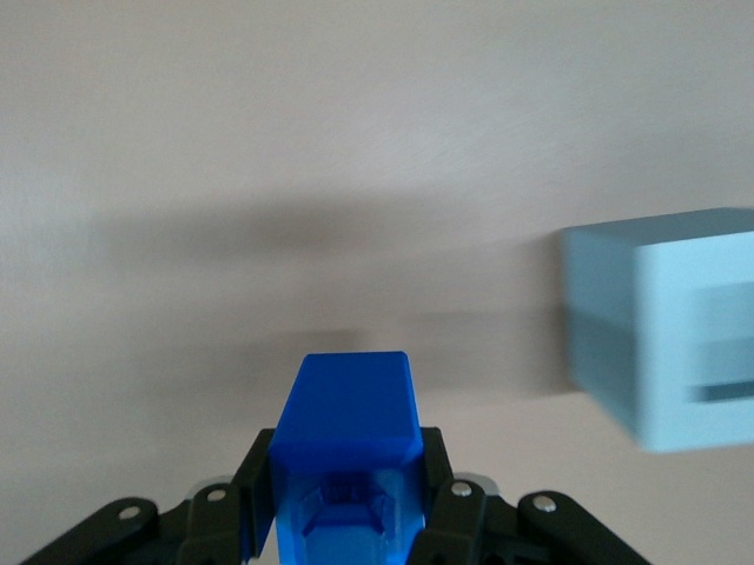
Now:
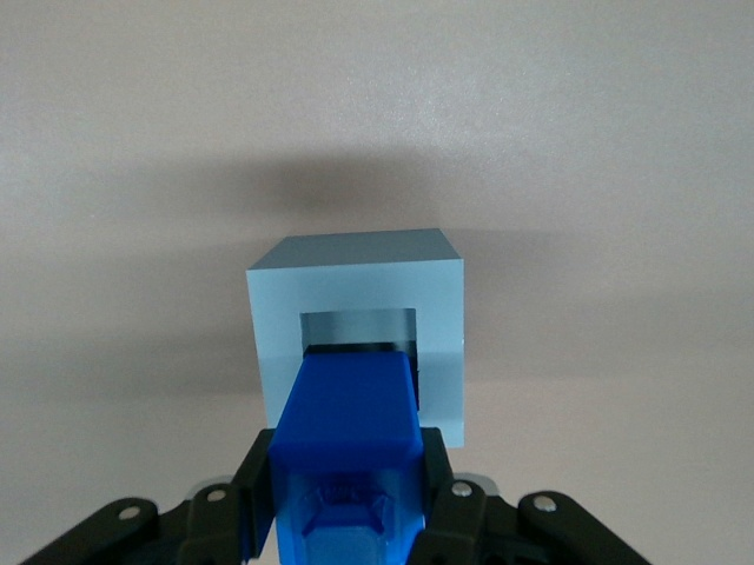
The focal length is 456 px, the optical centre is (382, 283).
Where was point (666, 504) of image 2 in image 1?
out of view
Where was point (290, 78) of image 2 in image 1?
[568, 74]
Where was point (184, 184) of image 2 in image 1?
[455, 189]
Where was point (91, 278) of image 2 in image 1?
[351, 295]
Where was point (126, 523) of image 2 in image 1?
on the gripper
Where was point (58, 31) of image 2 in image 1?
[337, 46]
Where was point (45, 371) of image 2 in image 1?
hidden
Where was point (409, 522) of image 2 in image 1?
moved
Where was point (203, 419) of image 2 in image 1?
[459, 437]
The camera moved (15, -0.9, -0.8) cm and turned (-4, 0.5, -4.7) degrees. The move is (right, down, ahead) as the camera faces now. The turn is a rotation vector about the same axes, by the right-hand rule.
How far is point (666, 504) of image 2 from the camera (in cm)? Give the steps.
Same point in image 1: out of view, so can't triangulate
Estimated depth: about 30.0 cm
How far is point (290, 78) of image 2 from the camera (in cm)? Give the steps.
Same point in image 1: (568, 74)
Lens distortion: small
With the camera's turn undone = (568, 74) rotated by (4, -0.5, 4.7) degrees = (588, 52)
Parallax in x = 588 - 290 = 298 px
Pixels from centre = 588 - 382 = 206 px
Depth = (focal length * move right - pixels from centre * move ahead) / parallax = (456 * 15 - 206 * (-0.8)) / 298 = (6840 - (-164.8)) / 298 = 7004.8 / 298 = 23.5 cm
